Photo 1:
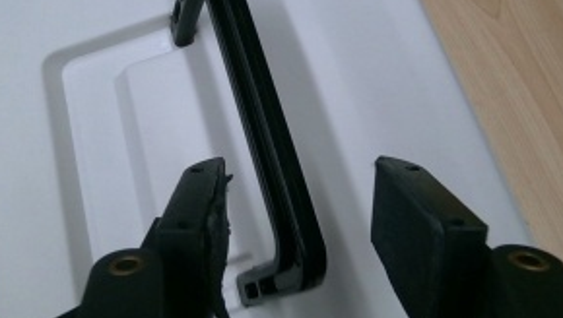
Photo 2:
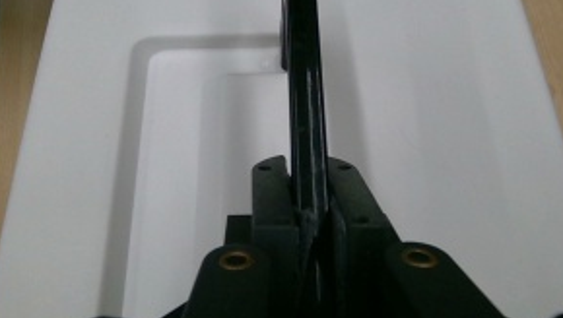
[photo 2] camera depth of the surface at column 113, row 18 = 23.8 centimetres
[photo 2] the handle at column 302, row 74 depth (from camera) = 10.1 centimetres
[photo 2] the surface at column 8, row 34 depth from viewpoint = 33.4 centimetres
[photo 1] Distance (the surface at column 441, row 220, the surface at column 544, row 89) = 26.6 centimetres
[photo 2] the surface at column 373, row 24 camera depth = 24.2 centimetres
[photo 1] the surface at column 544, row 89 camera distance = 28.7 centimetres
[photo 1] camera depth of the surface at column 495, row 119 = 28.5 centimetres
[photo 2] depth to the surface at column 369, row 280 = 7.8 centimetres
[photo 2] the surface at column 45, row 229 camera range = 19.8 centimetres
